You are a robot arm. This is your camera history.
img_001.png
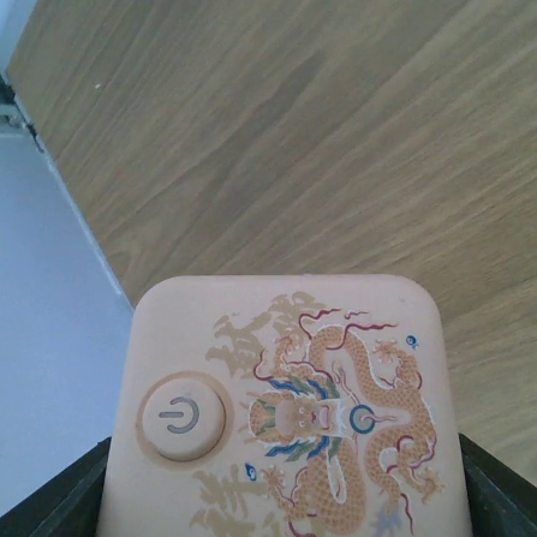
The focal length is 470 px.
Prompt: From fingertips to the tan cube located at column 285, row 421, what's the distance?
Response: ~2.7 centimetres

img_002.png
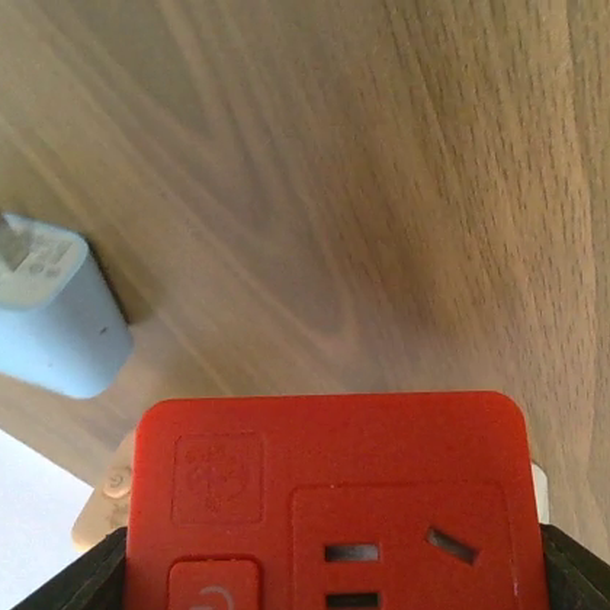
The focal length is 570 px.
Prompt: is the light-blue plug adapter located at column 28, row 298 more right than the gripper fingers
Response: no

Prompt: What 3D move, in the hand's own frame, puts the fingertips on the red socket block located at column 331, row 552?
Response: left 0.2 centimetres; up 1.6 centimetres; back 1.5 centimetres

